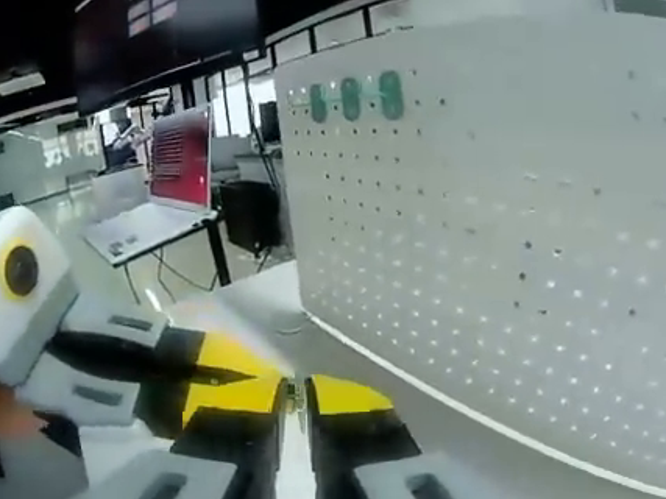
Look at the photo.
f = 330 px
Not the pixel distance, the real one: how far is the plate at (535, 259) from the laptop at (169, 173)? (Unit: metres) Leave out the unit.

0.819

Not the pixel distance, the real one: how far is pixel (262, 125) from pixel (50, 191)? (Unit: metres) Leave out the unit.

4.206

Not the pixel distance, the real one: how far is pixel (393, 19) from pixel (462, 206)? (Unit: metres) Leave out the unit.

3.909

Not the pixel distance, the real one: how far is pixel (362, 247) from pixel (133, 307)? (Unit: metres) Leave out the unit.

0.259

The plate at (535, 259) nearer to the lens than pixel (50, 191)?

yes

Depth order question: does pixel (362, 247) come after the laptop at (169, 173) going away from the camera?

no

